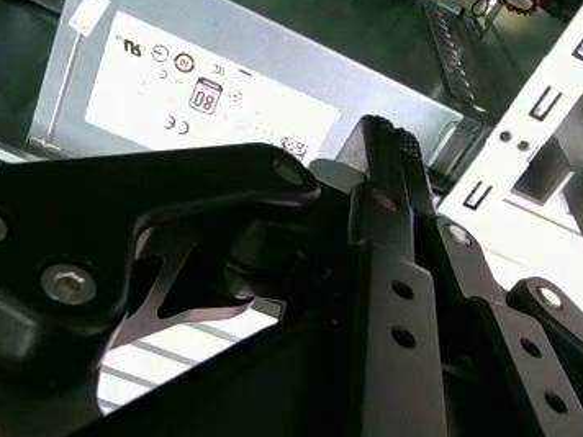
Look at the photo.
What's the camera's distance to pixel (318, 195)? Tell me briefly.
Looking through the camera, pixel (318, 195) is about 115mm away.

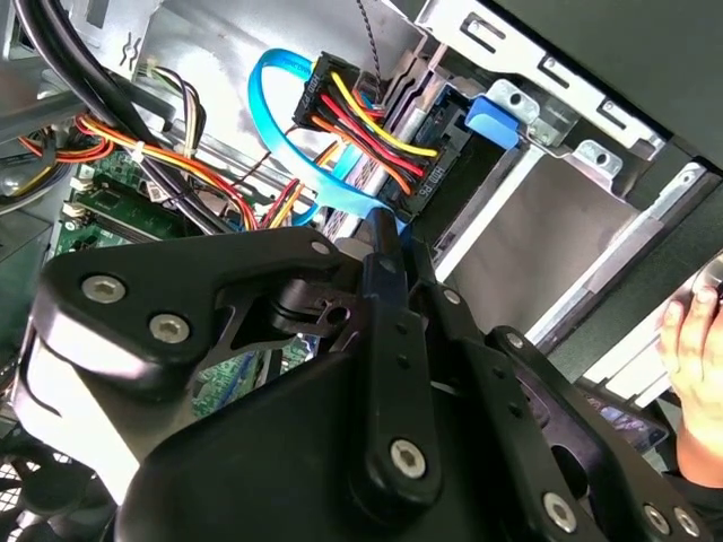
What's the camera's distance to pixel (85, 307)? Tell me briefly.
Looking through the camera, pixel (85, 307) is about 67mm away.

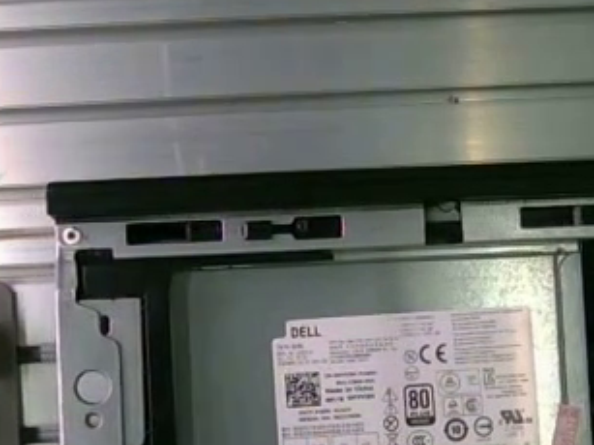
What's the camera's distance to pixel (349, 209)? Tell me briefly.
Looking through the camera, pixel (349, 209) is about 219mm away.

